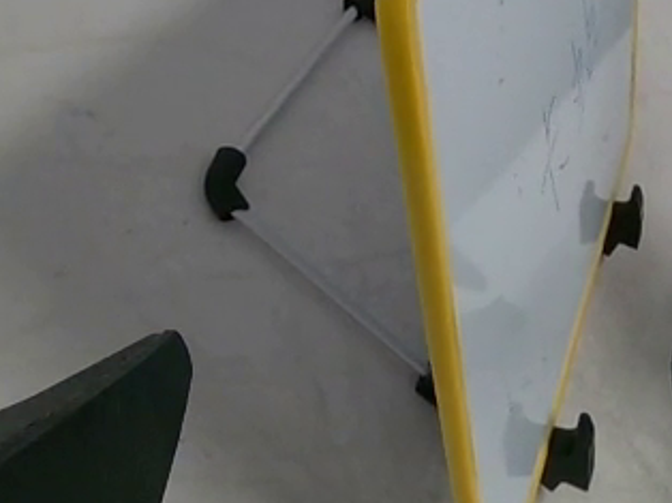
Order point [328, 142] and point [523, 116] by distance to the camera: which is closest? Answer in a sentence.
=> In the comparison between point [328, 142] and point [523, 116], the closer to the camera is point [523, 116].
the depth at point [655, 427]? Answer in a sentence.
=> The distance from the camera to point [655, 427] is 38.1 cm.
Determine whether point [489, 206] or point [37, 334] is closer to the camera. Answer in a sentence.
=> Of point [489, 206] and point [37, 334], the camera is closer to point [489, 206].
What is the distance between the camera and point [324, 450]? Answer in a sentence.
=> From the lens, point [324, 450] is about 26.9 cm away.
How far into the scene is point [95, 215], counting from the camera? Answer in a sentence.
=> The distance between the lens and point [95, 215] is 25.9 cm.
